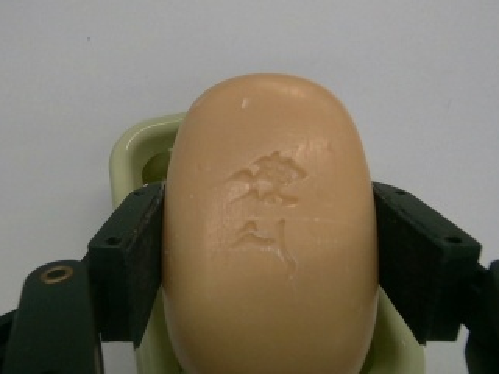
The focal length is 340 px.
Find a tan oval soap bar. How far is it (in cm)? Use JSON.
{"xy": [272, 261], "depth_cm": 7.3}
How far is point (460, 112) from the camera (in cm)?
18.0
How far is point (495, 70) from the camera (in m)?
0.194
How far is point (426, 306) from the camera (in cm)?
7.0
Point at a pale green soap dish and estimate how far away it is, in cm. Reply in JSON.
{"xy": [141, 151], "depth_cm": 13.5}
